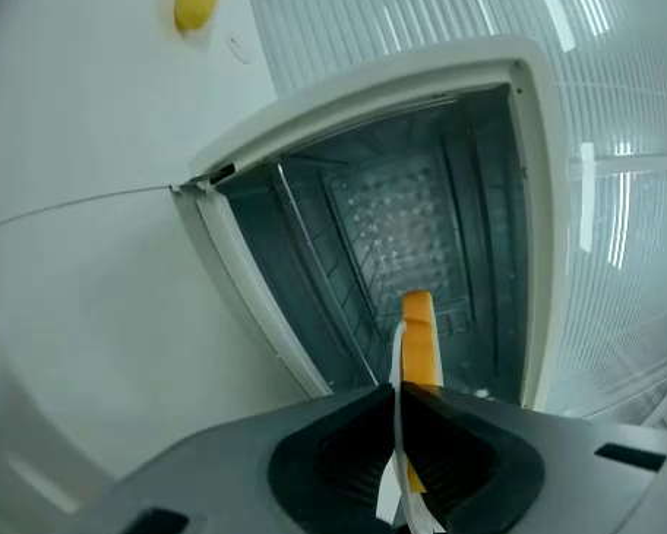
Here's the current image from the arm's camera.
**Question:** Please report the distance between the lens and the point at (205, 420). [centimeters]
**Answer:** 14.3 cm

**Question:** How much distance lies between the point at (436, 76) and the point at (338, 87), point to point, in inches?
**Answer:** 2.3 in

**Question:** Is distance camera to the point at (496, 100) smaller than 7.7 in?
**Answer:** yes

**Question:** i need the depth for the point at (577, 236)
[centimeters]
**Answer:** 27.6 cm

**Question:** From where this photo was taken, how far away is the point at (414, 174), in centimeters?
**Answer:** 30.7 cm

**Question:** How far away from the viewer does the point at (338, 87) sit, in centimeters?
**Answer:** 11.5 cm

